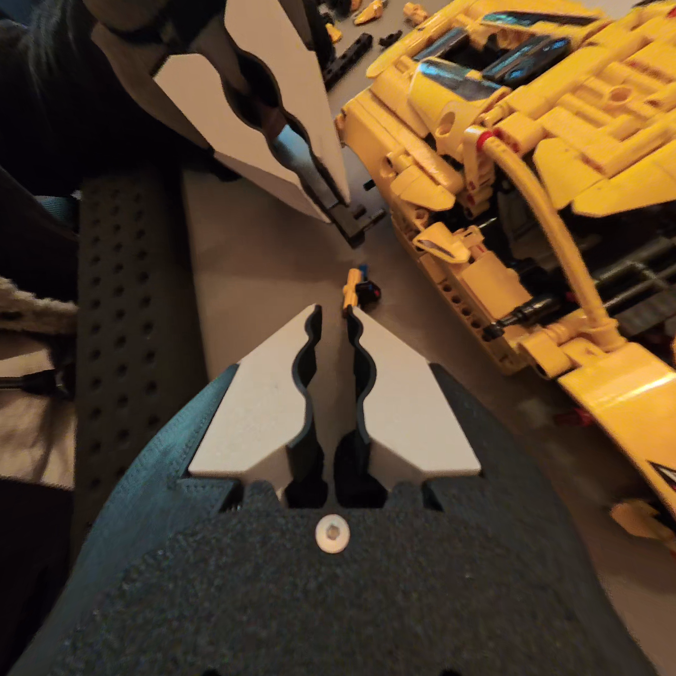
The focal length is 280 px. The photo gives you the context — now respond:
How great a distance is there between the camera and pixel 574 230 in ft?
0.356

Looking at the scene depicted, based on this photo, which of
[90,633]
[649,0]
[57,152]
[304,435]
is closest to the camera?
[90,633]

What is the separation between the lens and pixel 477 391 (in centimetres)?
13.7

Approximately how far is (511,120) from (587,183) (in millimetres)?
35

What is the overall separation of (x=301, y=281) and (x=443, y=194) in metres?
0.100

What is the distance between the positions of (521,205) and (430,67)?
73 millimetres

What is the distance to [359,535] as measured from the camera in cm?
4.9

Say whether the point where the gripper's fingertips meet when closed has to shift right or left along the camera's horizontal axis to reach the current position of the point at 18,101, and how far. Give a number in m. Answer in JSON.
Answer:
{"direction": "left", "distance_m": 0.254}

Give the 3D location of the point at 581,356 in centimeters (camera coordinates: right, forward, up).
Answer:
(7.8, 9.1, -0.6)

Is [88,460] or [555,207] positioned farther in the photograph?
[88,460]

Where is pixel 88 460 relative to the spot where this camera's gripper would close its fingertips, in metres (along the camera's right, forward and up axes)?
(-0.154, 0.024, -0.091)

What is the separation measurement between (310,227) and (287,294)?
51 millimetres

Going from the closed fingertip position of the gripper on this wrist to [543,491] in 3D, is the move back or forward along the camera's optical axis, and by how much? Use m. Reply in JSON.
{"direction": "back", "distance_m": 0.093}

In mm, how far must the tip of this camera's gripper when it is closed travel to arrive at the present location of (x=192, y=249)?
151

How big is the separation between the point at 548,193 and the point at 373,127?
92 mm

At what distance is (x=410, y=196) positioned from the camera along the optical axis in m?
0.124

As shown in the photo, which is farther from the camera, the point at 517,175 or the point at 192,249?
the point at 192,249

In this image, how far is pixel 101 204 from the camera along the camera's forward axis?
0.250 meters

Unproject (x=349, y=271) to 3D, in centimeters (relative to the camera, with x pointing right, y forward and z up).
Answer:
(0.6, 16.2, 3.8)

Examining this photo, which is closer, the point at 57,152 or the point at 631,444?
the point at 631,444

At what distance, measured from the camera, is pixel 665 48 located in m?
0.086

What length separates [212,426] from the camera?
7.4 cm

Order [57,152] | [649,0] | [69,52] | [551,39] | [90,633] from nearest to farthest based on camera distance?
[90,633]
[551,39]
[649,0]
[69,52]
[57,152]

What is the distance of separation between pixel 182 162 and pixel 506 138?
27.7cm

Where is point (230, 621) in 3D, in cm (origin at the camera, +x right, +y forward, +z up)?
(-1.5, 4.0, -4.0)

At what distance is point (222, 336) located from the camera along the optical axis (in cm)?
19.5

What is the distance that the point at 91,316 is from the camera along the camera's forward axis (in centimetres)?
21.3
